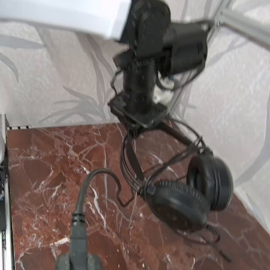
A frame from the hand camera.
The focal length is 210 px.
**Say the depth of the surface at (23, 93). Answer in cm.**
66.5 cm

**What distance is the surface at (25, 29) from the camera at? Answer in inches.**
21.8 in

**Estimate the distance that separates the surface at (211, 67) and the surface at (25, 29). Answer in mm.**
676 mm

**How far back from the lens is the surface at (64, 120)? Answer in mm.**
823 mm

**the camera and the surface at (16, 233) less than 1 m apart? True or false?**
true

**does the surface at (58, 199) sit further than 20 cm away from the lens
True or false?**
true

